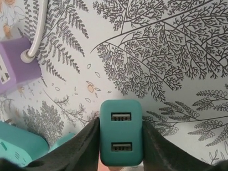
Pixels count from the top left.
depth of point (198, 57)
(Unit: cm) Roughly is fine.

Roughly 13 cm.

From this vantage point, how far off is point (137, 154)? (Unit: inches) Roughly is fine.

Roughly 5 in.

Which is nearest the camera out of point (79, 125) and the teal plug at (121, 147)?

The teal plug at (121, 147).

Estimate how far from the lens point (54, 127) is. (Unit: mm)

Roughly 283 mm.

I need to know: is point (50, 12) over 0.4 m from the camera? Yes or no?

No.

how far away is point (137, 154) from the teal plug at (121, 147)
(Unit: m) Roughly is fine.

Roughly 0.01 m.

